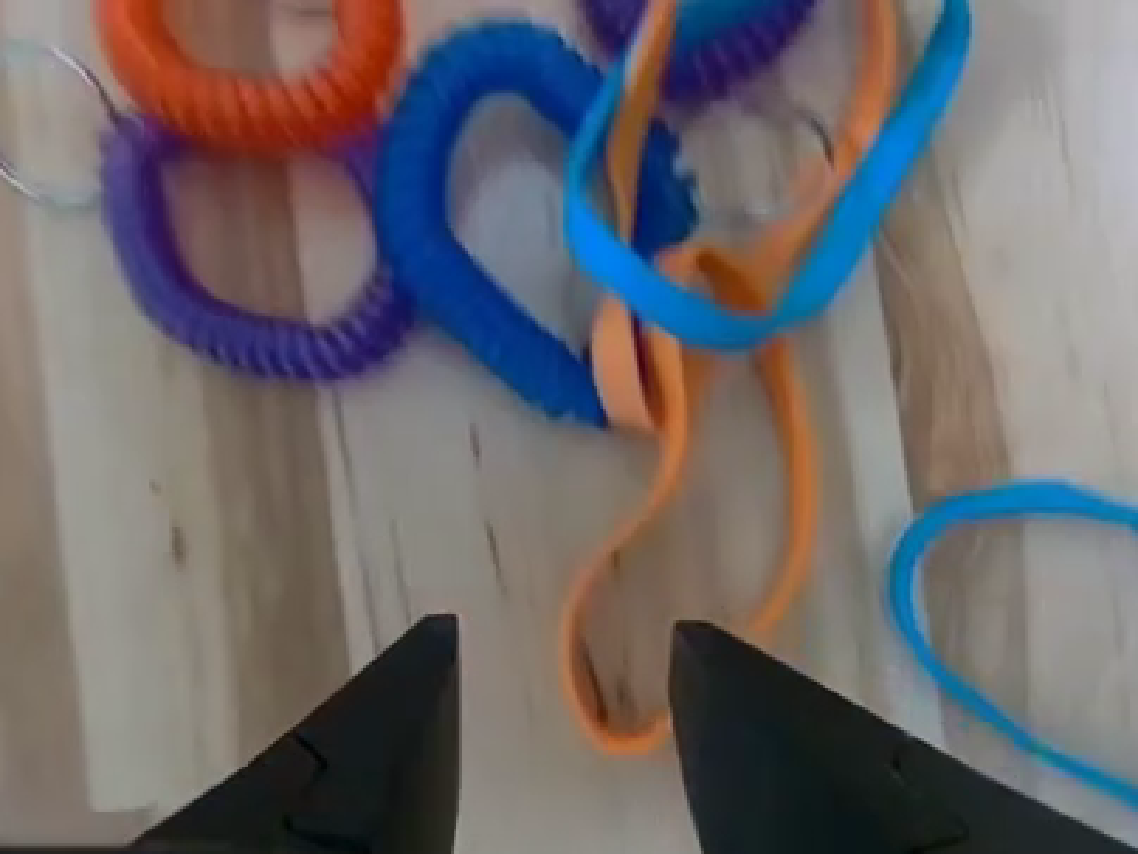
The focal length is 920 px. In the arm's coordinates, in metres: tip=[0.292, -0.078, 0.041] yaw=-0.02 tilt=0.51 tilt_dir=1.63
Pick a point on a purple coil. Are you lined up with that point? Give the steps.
Purple coil: pixel (269, 348)
Spot straight below the gripper: (555, 670)
Gap right in the image ≈ -0.043 m
Gap up in the image ≈ 0.048 m
Image right, in the arm's axes = (cos(yaw), sin(yaw)) = (cos(-0.02), sin(-0.02)) = (1.000, -0.020)
Image up, in the arm's axes = (-sin(yaw), cos(yaw)) = (0.020, 1.000)
Move = gap right · image right + gap up · image up = -0.043 · (1.000, -0.020) + 0.048 · (0.020, 1.000) = (-0.042, 0.049) m
New position = tip + move = (0.292, -0.078) + (-0.042, 0.049) = (0.250, -0.029) m
Distance to move = √((-0.042)² + 0.049²) = 0.065 m
Lined up (within 0.02 m)? 0.065 ≥ 0.02, so no
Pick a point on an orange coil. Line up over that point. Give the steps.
Orange coil: pixel (243, 114)
Spot straight below the gripper: (555, 670)
Gap right in the image ≈ -0.045 m
Gap up in the image ≈ 0.079 m
Image right, in the arm's axes = (cos(yaw), sin(yaw)) = (cos(-0.02), sin(-0.02)) = (1.000, -0.020)
Image up, in the arm's axes = (-sin(yaw), cos(yaw)) = (0.020, 1.000)
Move = gap right · image right + gap up · image up = -0.045 · (1.000, -0.020) + 0.079 · (0.020, 1.000) = (-0.043, 0.080) m
New position = tip + move = (0.292, -0.078) + (-0.043, 0.080) = (0.249, 0.002) m
Distance to move = √((-0.043)² + 0.080²) = 0.091 m
Lined up before the move (within 0.02 m)? 0.091 ≥ 0.02, so no
